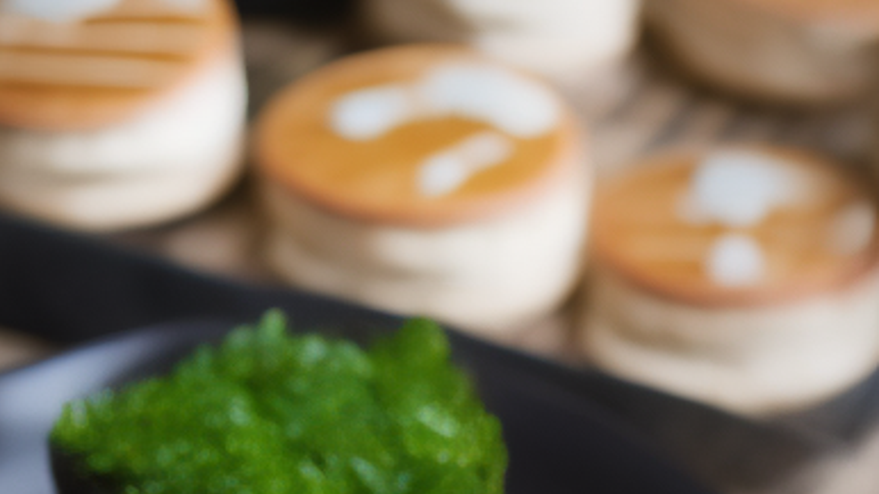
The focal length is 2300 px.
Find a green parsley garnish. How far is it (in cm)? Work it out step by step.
Pixel: (294, 472)
Opposite edges: (62, 449), (504, 458)
Span in pixels = √((504 − 62)² + (458 − 449)²) = 442 px
Physical span ≈ 7.4 cm
Distance = focal length × physical span ÷ span in pixels = 2300 × 7.4 ÷ 442 = 38.5 cm
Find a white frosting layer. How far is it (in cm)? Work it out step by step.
Pixel: (442, 258)
Opposite edges: (269, 258), (581, 253)
Span in pixels = √((581 − 269)² + (258 − 253)²) = 312 px
Physical span ≈ 7.0 cm
Distance = focal length × physical span ÷ span in pixels = 2300 × 7.0 ÷ 312 = 51.6 cm
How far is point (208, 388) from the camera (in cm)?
40.1
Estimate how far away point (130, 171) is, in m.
0.533
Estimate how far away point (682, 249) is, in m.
0.512
